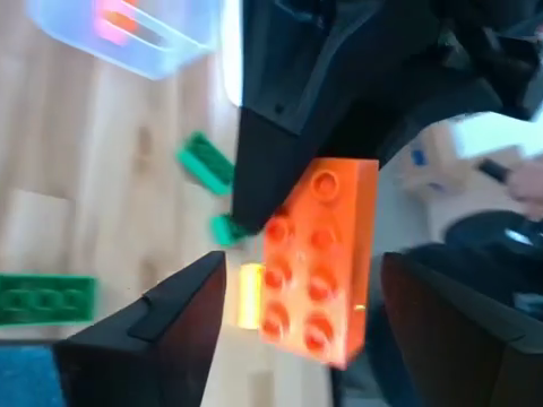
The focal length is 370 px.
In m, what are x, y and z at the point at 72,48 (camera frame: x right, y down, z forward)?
(-0.172, -0.135, 0.319)

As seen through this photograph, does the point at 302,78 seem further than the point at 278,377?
No

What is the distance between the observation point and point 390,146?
0.138 metres

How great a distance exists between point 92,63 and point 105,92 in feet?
0.089

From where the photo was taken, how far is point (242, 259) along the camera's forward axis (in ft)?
1.319

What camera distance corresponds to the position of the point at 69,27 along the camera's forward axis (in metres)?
0.302

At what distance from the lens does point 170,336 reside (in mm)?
60

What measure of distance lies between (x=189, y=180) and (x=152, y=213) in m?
0.058

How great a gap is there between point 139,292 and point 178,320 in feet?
0.880

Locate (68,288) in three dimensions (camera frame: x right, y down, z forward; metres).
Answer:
(-0.140, 0.059, 0.253)

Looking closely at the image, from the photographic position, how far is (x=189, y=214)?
0.366 meters

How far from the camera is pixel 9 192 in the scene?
259 millimetres

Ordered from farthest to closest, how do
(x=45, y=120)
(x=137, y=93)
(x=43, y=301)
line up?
(x=137, y=93)
(x=45, y=120)
(x=43, y=301)

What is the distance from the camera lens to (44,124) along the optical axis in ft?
0.941

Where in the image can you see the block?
[321,262]

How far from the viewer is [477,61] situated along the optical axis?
0.401 feet

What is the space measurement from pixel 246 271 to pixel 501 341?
1.135ft

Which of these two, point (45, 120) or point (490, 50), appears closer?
point (490, 50)
